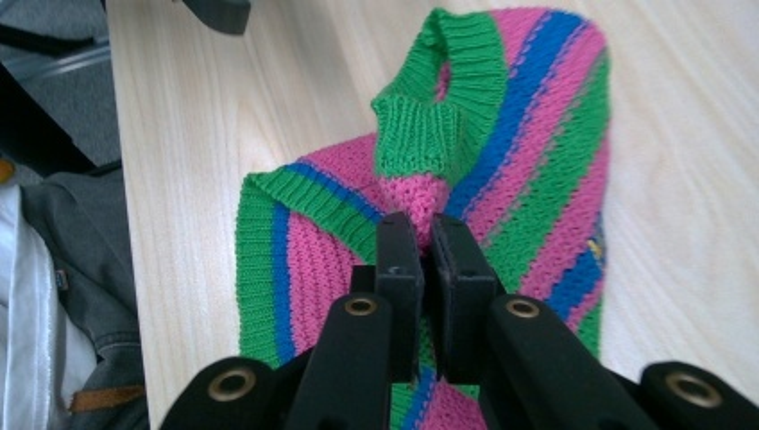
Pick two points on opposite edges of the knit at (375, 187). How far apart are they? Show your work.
Real size ≈ 16.1 cm
Opposite edges: (242, 190), (603, 183)
Size in the image = √((603 − 242)² + (190 − 183)²) = 361 px
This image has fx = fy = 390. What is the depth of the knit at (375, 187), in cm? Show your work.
Distance = focal length × real size / size in the image = 390 × 16.1 / 361 = 17.4 cm
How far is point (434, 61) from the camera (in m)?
0.18
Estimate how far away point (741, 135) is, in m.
0.18
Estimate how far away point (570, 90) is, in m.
0.16
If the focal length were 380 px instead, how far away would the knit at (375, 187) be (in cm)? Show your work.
Distance = focal length × real size / size in the image = 380 × 16.1 / 361 = 16.9 cm
